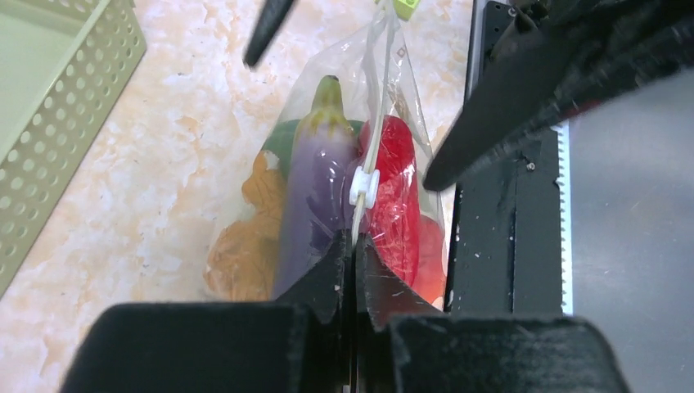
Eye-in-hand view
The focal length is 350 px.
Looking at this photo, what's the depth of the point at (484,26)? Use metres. 0.445 m
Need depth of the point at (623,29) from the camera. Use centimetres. 10.2 cm
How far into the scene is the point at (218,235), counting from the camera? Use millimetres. 312 mm
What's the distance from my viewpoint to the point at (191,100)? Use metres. 0.350 m
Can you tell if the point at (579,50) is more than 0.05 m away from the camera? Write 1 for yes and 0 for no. 1
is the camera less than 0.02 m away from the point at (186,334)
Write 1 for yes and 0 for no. 0
